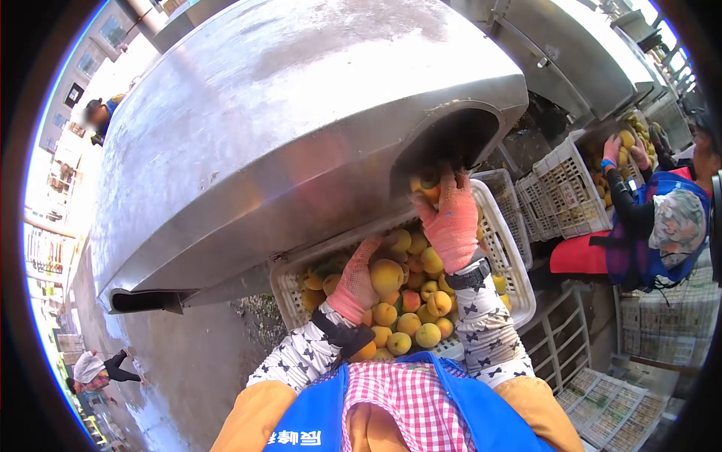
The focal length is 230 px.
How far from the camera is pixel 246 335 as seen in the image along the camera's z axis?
4.526 feet

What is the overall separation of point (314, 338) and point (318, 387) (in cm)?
9.4

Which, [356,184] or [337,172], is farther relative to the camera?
[356,184]

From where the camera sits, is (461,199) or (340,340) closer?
(461,199)

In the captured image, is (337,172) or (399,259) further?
(399,259)

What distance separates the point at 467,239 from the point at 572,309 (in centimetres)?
202.9

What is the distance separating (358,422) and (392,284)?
0.221m

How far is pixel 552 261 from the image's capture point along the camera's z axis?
709mm

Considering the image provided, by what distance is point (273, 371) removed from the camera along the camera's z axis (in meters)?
0.282

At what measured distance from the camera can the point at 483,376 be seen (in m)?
0.264

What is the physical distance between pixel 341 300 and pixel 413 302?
0.947ft

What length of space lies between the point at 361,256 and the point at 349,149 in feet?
0.594

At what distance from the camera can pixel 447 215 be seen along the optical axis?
30.2 cm

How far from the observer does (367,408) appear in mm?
182

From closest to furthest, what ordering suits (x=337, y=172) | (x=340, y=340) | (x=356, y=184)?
(x=337, y=172)
(x=356, y=184)
(x=340, y=340)

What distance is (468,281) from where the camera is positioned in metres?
0.299

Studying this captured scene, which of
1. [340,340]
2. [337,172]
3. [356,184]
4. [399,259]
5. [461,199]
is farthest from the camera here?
[399,259]

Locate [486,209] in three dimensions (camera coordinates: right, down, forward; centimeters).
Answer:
(25.7, -4.9, 50.2)

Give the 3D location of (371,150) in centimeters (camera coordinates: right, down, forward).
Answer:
(-0.6, -7.6, 21.4)

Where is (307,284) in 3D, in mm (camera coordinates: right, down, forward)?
(-165, 130, 522)

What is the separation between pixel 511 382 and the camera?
0.211 m

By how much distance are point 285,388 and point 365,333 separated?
0.546 ft

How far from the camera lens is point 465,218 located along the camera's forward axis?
30.2 centimetres
